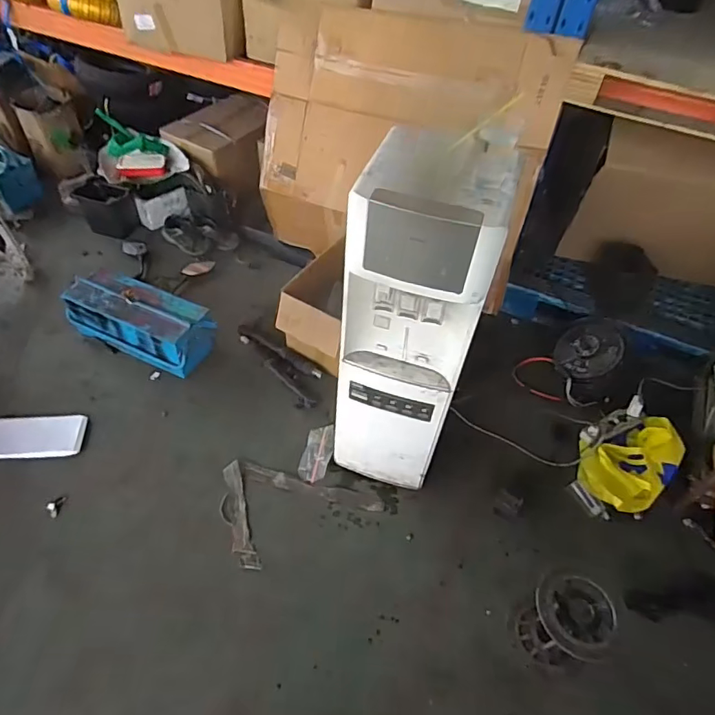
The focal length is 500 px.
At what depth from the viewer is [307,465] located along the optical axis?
1.731 metres

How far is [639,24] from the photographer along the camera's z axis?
5.991ft

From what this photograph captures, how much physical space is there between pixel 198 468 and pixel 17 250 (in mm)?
1461

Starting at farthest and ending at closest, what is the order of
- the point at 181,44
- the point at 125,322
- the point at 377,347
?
the point at 181,44 > the point at 125,322 > the point at 377,347

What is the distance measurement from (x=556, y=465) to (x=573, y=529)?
0.220m

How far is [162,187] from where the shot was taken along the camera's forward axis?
2.469 meters

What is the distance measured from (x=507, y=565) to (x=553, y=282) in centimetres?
131.5

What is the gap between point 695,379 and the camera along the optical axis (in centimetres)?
199.1

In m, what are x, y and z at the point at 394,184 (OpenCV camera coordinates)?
(0.075, -0.348, 1.005)

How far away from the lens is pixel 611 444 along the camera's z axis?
5.584 ft

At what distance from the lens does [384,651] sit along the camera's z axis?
1376 mm

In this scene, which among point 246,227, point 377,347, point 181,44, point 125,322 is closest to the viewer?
point 377,347

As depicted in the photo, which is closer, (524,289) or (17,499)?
(17,499)

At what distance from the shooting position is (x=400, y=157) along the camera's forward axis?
40.01 inches

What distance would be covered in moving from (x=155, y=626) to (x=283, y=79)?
6.557 ft

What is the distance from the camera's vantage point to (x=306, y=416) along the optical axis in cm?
180.2

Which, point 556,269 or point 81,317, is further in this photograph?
point 556,269

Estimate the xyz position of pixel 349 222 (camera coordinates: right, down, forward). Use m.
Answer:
(-0.016, -0.273, 1.012)

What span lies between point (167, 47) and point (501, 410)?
209.7 centimetres

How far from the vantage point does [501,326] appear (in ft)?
7.700

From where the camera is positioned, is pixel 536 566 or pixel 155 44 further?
pixel 155 44

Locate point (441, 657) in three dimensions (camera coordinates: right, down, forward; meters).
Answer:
(0.232, 0.824, 1.372)

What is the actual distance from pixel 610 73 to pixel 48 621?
221.7 centimetres
